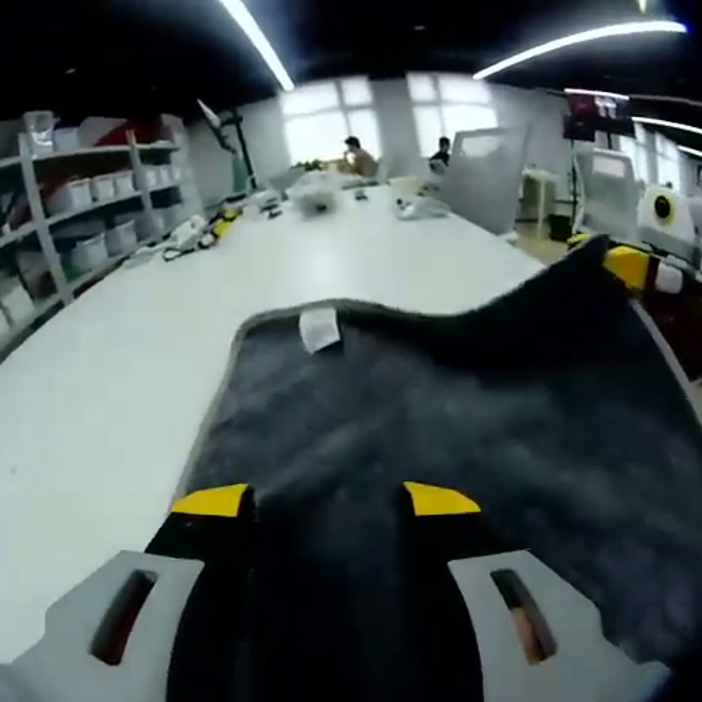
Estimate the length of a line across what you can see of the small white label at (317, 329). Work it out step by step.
True span ≈ 3.1 cm
Opposite edges: (300, 333), (336, 326)
Span in the image = √((336 − 300)² + (333 − 326)²) = 37 px
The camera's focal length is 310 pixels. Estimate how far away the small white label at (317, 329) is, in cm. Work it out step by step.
Depth = focal length × true span ÷ span in the image = 310 × 3.1 ÷ 37 = 26.0 cm
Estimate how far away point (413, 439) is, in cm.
15.6
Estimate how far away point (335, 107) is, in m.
4.073
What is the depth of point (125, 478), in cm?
16.5
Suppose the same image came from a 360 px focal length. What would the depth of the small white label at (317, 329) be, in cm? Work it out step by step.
Depth = focal length × true span ÷ span in the image = 360 × 3.1 ÷ 37 = 30.2 cm
